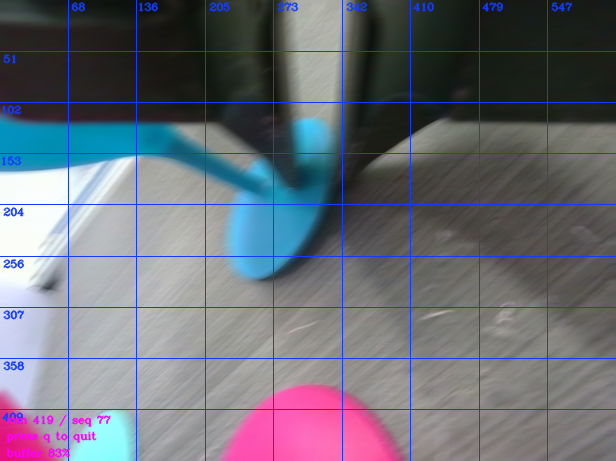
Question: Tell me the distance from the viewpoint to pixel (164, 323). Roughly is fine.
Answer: The camera is separated from pixel (164, 323) by 20 centimetres.

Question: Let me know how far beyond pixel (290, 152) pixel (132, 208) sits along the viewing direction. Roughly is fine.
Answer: The depth offset of pixel (132, 208) relative to pixel (290, 152) is 20 centimetres.

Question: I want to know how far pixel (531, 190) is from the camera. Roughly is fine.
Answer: Pixel (531, 190) appears at a camera distance of 10 centimetres.

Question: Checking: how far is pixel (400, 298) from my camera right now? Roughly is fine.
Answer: The camera sees pixel (400, 298) at a depth of 11 centimetres.

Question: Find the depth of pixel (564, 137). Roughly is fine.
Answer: Pixel (564, 137) lies at roughly 10 centimetres from the camera.

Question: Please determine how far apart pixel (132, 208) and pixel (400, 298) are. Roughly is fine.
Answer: The straight-line distance between pixel (132, 208) and pixel (400, 298) is 27 centimetres.

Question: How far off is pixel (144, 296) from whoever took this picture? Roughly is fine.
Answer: From where the picture was taken, pixel (144, 296) is about 23 centimetres away.

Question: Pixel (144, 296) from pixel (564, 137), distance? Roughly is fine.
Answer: From pixel (144, 296) to pixel (564, 137) it is 22 centimetres.

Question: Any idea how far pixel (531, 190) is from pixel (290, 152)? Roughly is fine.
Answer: Straight-line distance, pixel (531, 190) to pixel (290, 152): 7 centimetres.

